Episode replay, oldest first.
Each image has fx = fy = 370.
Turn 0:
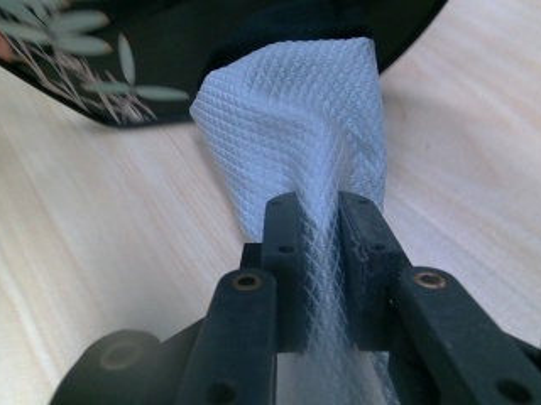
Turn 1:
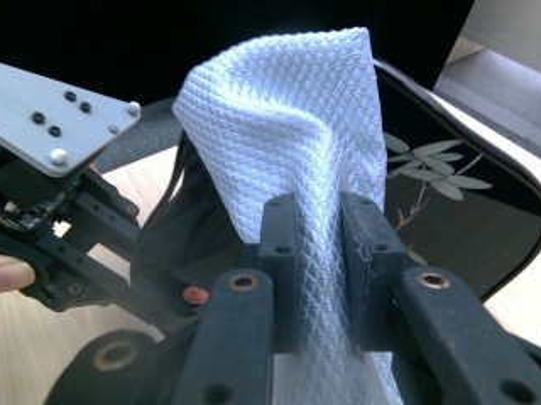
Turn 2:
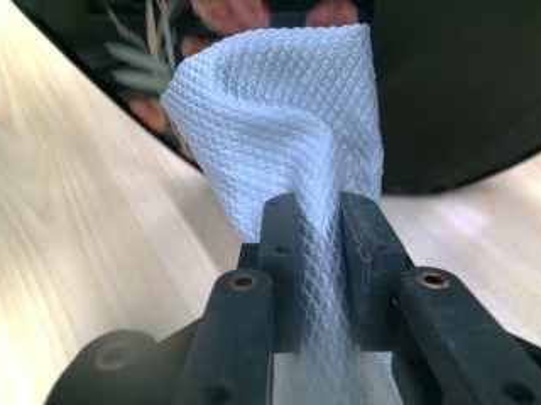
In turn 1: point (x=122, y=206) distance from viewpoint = 0.22 m
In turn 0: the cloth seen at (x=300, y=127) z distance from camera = 0.10 m
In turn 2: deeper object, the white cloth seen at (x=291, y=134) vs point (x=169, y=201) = Point (x=169, y=201)
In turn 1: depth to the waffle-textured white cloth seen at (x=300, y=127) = 0.10 m
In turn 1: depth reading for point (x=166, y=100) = 1.69 m
